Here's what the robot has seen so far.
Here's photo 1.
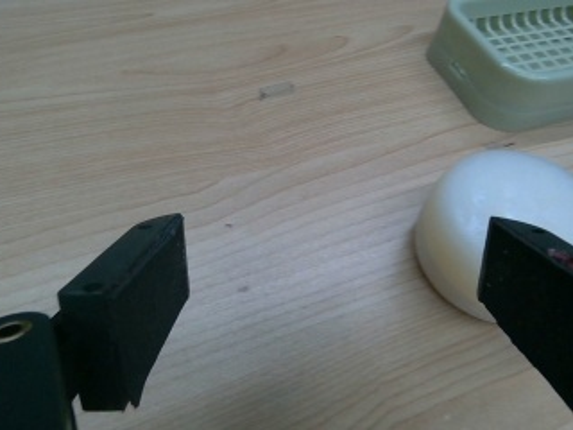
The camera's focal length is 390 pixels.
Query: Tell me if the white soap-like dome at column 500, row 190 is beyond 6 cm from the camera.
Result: Yes
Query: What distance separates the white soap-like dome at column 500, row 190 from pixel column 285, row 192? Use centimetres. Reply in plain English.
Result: Somewhere around 9.0 cm.
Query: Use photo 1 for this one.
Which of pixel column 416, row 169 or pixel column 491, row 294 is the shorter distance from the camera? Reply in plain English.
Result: The nearer one is pixel column 491, row 294.
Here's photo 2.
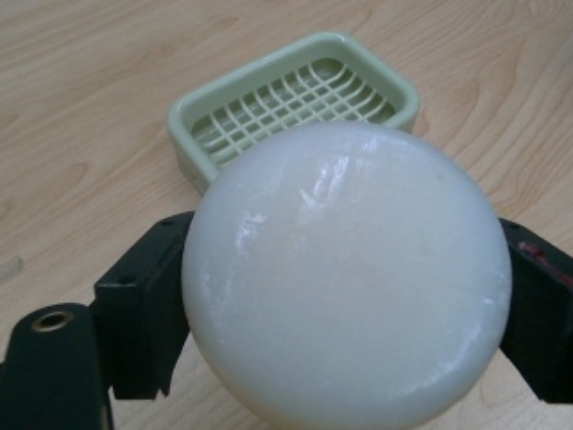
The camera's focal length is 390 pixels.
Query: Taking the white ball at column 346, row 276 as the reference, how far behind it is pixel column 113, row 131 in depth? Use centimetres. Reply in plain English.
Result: The gap is 16.8 cm.
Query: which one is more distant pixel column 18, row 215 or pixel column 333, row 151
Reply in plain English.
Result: That's pixel column 18, row 215.
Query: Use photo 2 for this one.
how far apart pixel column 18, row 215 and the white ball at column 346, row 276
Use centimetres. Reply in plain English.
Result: They're about 20.7 cm apart.
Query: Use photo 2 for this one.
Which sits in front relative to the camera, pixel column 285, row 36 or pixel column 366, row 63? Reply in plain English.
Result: Going with pixel column 366, row 63.
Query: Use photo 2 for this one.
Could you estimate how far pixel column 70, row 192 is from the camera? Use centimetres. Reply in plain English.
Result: I'd estimate 21.5 cm.
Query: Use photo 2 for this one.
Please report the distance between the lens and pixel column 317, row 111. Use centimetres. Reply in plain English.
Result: Roughly 22.3 cm from the viewpoint.
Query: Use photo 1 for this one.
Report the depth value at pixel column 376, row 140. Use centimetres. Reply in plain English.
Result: It's about 20.3 cm away.
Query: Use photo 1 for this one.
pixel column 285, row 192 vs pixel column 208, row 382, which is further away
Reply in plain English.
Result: I think pixel column 285, row 192.
